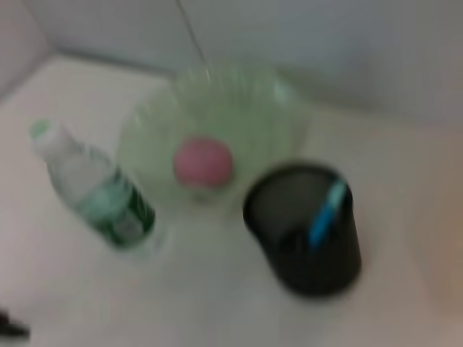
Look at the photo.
Is the peach over 8 centimetres wide?

nope

To place the peach at the plate at (274, 108), would a person move it down or up in the picture?

up

To bring the plate at (274, 108) to the peach, is the motion to the right or to the left in the image?

left

